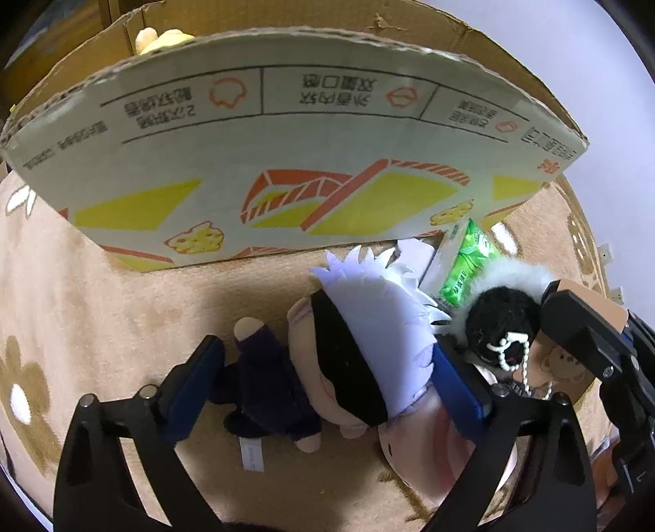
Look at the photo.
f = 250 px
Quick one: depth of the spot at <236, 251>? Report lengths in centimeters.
11.6
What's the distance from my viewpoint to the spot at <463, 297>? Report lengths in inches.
3.9
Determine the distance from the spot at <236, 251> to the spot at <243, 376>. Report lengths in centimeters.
5.8
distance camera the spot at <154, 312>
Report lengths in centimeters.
11.1
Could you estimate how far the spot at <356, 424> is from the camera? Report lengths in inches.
3.4
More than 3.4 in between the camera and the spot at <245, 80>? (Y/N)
N
